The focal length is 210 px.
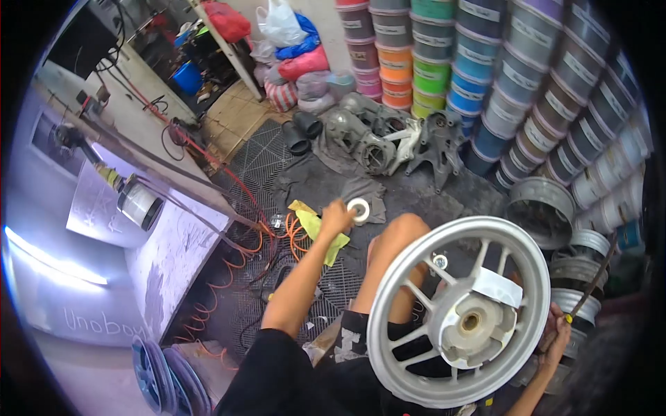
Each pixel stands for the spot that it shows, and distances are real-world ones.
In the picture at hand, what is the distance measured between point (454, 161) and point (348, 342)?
28.88 inches

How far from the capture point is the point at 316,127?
112.5cm

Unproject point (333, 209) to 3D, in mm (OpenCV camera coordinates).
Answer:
(-2, 12, 516)

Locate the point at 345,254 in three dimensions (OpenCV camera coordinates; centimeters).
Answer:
(4.9, 21.0, 89.7)

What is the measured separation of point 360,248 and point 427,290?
1.657 feet

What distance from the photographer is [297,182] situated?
3.501 feet

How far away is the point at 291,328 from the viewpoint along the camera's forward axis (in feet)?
1.050

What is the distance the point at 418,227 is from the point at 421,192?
57.9cm

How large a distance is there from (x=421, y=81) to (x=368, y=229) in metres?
0.669

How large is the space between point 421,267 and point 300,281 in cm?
23.6

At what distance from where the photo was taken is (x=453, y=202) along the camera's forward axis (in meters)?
0.843

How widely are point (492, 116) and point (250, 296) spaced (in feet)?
4.234

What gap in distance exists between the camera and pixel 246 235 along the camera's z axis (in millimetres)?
1022

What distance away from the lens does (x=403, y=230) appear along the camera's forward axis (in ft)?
1.315

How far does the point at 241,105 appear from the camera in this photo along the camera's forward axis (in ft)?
4.962

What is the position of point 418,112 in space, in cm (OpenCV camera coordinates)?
(39.6, -43.8, 88.3)

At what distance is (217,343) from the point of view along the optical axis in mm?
817

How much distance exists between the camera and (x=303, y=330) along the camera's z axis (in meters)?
0.811

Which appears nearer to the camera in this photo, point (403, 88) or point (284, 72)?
point (403, 88)
